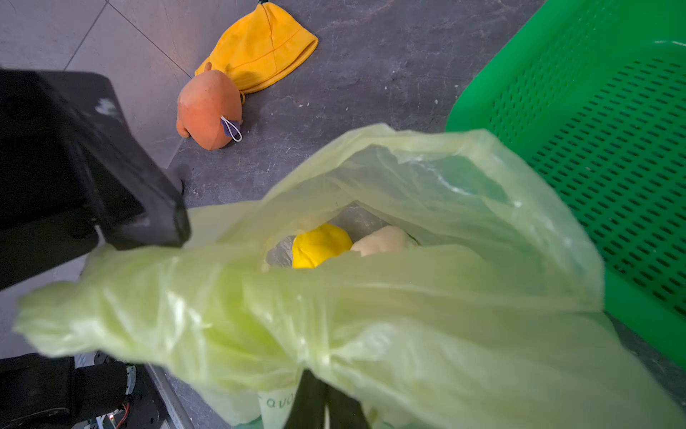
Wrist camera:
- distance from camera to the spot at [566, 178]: 0.212 metres
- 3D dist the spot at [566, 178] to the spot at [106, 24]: 0.706 metres
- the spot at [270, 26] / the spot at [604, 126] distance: 0.502 metres
